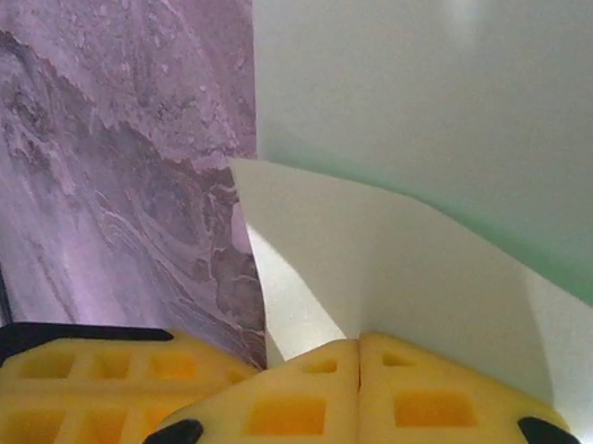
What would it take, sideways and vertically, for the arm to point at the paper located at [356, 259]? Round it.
left by 0.00 m, up by 0.02 m
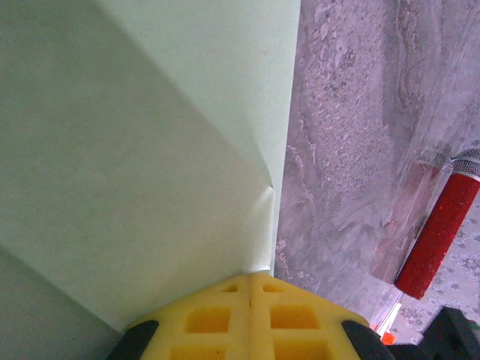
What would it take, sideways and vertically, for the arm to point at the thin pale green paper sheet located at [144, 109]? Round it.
left by 0.02 m, up by 0.06 m
